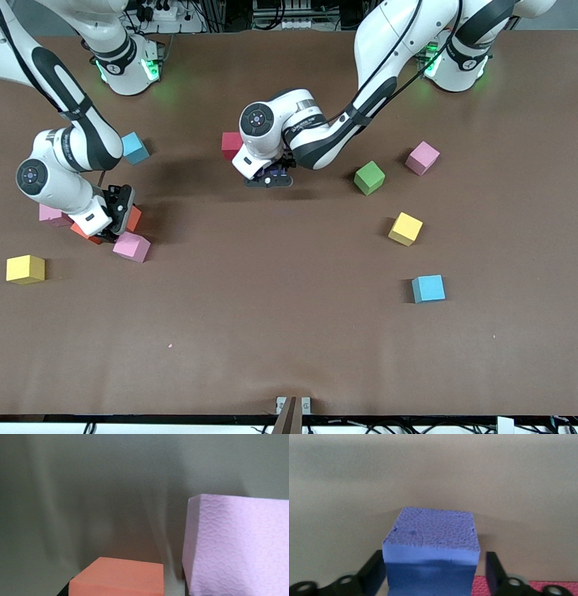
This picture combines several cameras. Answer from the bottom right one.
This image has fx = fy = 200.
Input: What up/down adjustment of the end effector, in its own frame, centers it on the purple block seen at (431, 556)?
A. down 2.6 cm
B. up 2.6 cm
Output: B
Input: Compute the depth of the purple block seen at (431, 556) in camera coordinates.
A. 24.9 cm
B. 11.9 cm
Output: B
